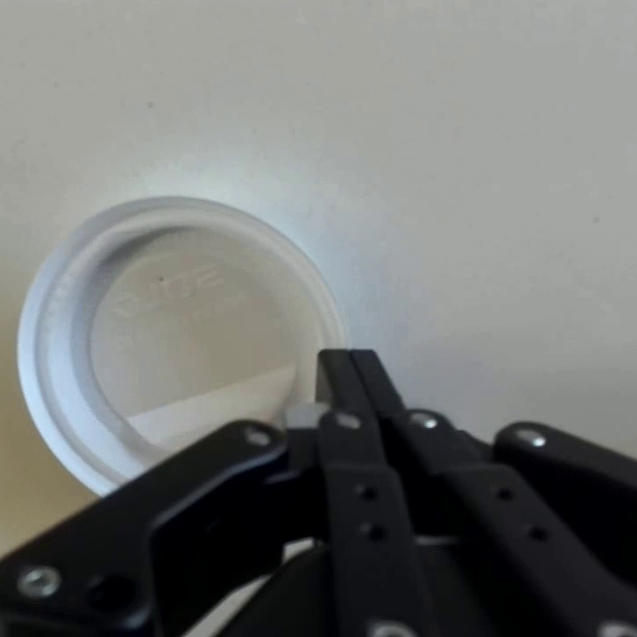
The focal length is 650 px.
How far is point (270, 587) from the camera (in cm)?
8.8
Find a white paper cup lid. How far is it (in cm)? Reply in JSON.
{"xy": [178, 324], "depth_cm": 19.6}
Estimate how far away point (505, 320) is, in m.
0.20
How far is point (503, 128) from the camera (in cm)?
17.9
